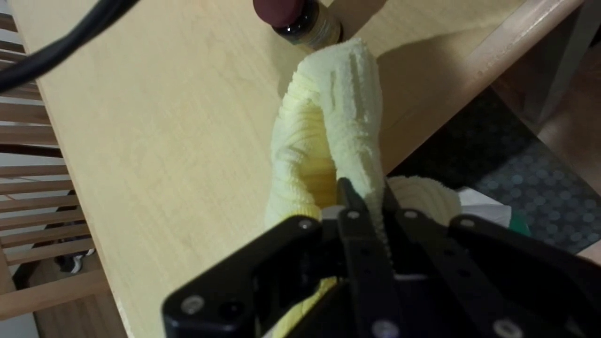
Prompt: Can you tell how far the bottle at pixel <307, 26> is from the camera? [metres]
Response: ~0.305 m.

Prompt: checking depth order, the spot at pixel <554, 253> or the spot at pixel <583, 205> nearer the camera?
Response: The spot at pixel <554, 253>.

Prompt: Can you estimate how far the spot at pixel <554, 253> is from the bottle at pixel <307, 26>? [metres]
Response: ~0.262 m.

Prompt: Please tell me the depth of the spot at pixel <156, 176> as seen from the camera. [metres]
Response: ~0.494 m.

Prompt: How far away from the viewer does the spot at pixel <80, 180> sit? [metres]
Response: ~0.605 m.

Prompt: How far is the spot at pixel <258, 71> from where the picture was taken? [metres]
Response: ~0.406 m.

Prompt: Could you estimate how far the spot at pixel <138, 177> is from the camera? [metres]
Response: ~0.515 m.

